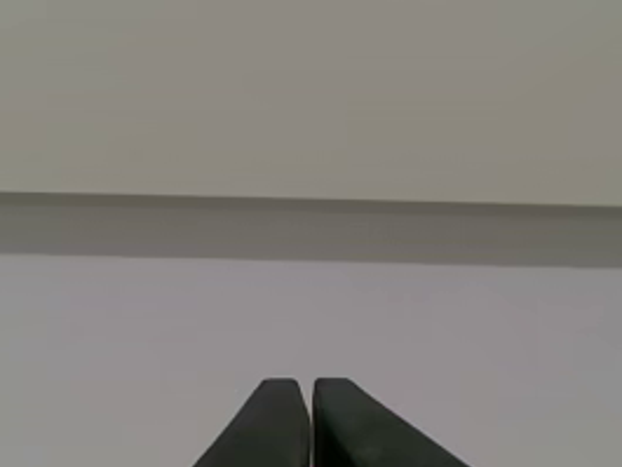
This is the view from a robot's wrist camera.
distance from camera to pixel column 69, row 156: 46.8 cm
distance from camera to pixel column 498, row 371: 58.4 cm
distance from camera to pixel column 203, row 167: 47.8 cm
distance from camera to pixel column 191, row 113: 47.0 cm
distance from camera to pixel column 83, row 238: 53.7 cm
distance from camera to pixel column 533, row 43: 48.1 cm
